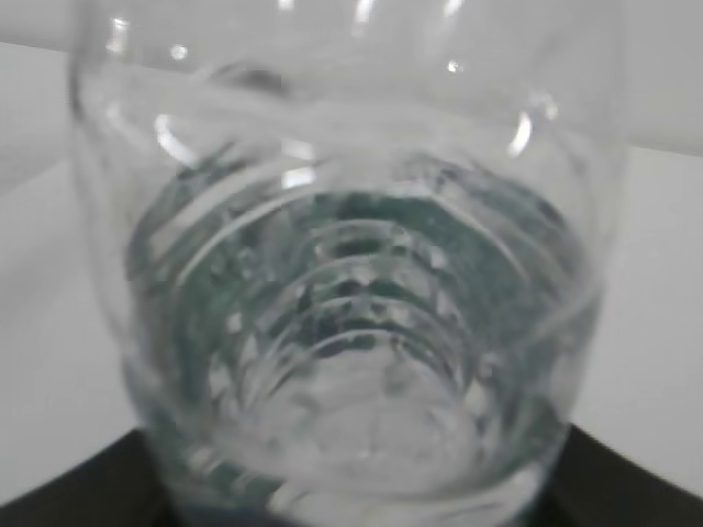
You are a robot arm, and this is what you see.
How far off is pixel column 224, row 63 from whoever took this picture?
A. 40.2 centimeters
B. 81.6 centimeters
A
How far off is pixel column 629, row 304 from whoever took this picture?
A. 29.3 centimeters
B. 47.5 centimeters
A
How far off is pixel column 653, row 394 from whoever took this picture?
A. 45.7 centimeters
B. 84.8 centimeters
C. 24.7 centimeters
C
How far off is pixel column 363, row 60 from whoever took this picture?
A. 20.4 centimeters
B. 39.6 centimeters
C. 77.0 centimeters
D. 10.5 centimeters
B
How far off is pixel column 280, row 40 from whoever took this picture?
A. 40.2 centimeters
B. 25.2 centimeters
A
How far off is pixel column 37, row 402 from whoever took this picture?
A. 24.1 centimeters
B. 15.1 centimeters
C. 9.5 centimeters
A
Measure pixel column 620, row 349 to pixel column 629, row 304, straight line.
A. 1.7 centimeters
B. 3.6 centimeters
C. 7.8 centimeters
B
